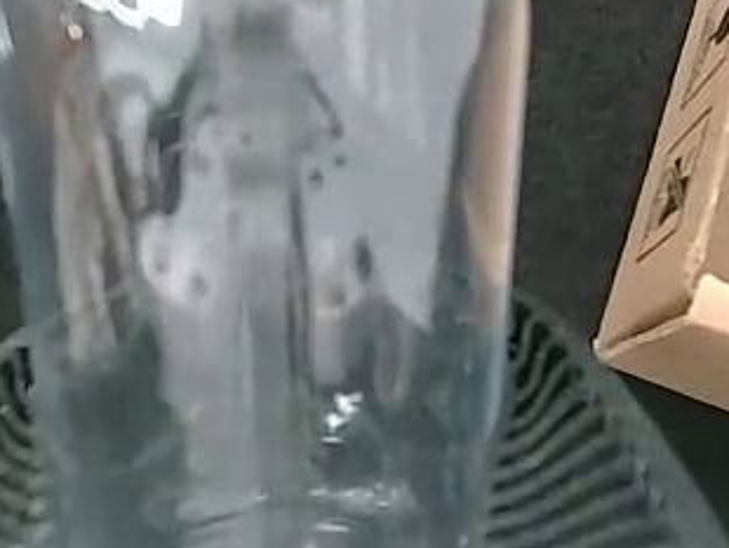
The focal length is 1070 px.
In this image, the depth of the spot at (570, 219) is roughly 203 millimeters.
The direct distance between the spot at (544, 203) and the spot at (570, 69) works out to 28 millimeters.
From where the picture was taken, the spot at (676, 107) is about 200 millimeters away.
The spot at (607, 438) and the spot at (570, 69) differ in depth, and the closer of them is the spot at (607, 438).
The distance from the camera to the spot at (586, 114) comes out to 208 millimeters.
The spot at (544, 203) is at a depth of 204 millimeters.
